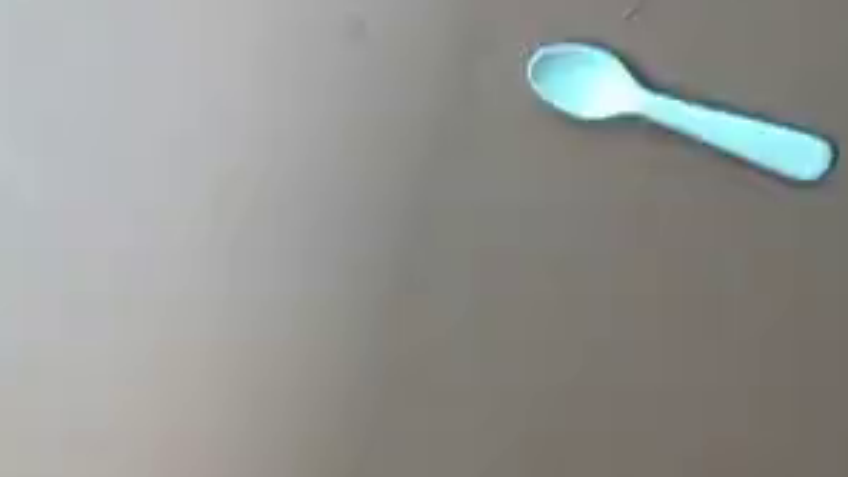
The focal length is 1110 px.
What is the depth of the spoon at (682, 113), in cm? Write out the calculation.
Actual size ≈ 16.1 cm
Edges: (525, 61), (834, 164)
Size in pixels = √((834 − 525)² + (164 − 61)²) = 326 px
Distance from the camera = focal length × actual size ÷ size in pixels = 1110 × 16.1 ÷ 326 = 54.8 cm
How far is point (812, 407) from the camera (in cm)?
58.7
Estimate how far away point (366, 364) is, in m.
0.587
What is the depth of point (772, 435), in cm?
59.3
